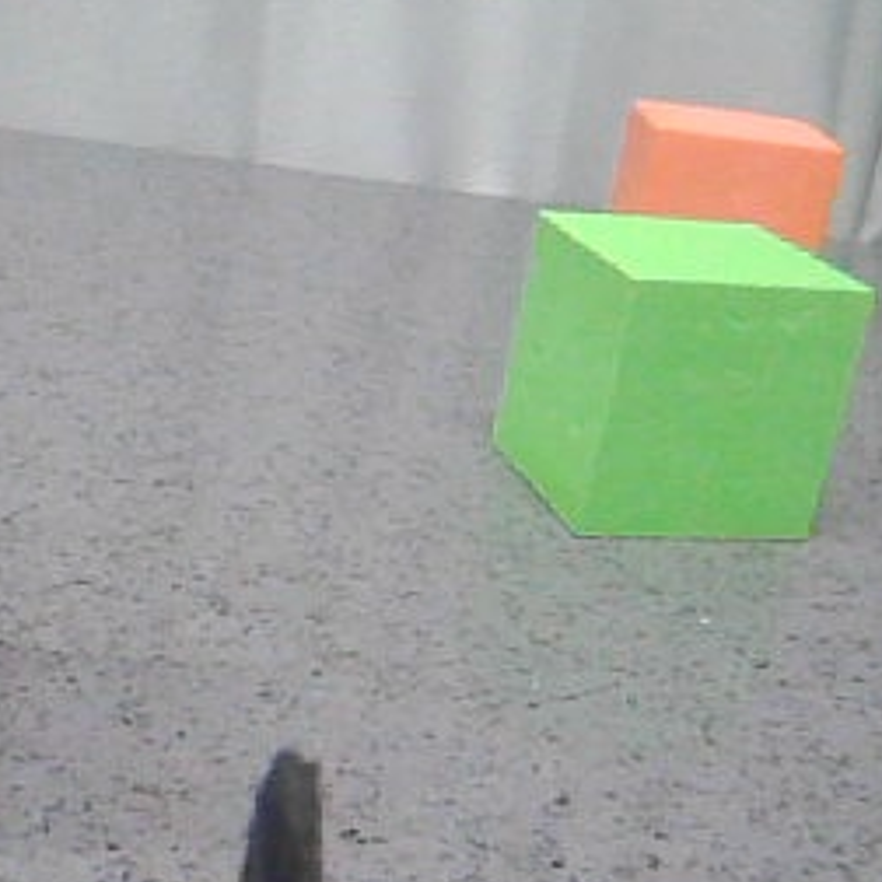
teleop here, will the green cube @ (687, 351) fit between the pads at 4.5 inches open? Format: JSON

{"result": true}

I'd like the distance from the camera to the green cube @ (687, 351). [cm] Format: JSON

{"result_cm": 38.4}

